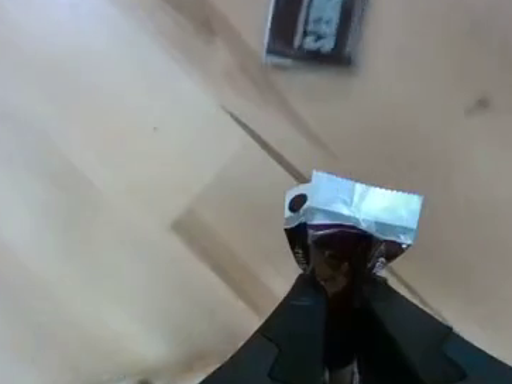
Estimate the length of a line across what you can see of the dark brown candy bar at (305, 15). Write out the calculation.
Real span ≈ 2.9 cm
Edges: (269, 14), (361, 17)
Span in pixels = sqrt((361 - 269)^2 + (17 - 14)^2) = 92 px
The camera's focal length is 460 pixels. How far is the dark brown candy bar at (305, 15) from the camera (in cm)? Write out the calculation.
Distance = focal length * real span / span in pixels = 460 * 2.9 / 92 = 14.5 cm
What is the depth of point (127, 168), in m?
0.164
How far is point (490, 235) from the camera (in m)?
0.149
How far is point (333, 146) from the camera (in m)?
0.153
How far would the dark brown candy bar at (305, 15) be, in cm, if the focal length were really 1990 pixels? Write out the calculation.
Distance = focal length * real span / span in pixels = 1990 * 2.9 / 92 = 62.7 cm
